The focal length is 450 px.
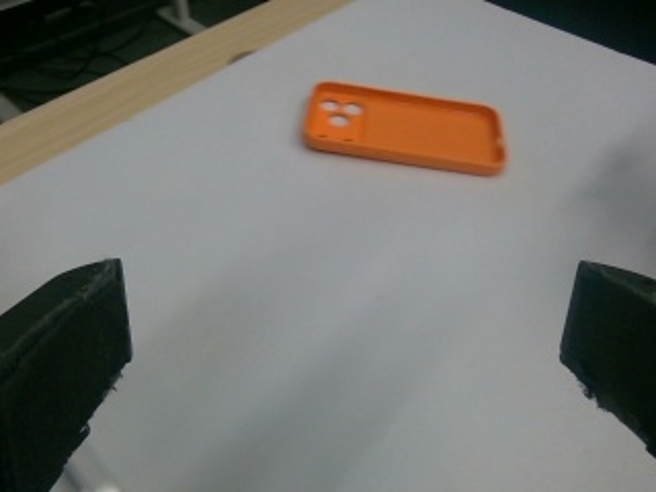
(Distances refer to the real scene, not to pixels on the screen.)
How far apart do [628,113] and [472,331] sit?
272mm

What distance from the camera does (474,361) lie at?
0.801 ft

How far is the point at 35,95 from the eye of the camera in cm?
139.5

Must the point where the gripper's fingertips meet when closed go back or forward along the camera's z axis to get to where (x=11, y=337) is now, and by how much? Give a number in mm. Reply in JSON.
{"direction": "back", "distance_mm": 56}

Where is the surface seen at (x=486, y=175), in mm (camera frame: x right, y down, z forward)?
(115, -52, 330)

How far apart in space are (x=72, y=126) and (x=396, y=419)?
34.3 centimetres

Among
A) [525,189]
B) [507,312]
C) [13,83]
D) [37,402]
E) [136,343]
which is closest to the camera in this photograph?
[37,402]

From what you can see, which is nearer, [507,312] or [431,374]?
[431,374]

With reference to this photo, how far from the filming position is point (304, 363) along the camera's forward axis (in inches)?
9.25

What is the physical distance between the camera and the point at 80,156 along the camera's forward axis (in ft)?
1.023

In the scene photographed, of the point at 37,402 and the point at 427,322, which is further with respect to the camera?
the point at 427,322

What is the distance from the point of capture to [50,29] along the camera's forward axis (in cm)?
161.9

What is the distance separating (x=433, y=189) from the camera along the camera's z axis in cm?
31.9

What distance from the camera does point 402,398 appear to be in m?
0.229

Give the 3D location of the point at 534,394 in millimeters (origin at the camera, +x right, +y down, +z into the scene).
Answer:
(107, 78, 236)

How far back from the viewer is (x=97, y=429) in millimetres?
206

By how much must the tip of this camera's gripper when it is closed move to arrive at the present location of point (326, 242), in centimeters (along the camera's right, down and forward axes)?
(-0.5, -0.9, 17.0)

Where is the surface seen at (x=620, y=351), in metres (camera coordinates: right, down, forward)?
(0.050, 0.018, 0.078)

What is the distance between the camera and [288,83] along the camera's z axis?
381 mm

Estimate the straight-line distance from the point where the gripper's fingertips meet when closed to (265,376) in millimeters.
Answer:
135

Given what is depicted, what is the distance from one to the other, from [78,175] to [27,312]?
0.276m

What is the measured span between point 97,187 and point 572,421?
12.46 inches

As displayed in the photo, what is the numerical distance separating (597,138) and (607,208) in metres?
0.077

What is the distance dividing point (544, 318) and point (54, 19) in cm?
204.6

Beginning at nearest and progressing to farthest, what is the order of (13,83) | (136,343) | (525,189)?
(136,343), (525,189), (13,83)

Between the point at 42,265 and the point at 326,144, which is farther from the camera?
the point at 326,144

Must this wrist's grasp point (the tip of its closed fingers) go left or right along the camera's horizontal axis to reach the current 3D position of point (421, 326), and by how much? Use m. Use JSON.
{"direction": "right", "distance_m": 0.049}
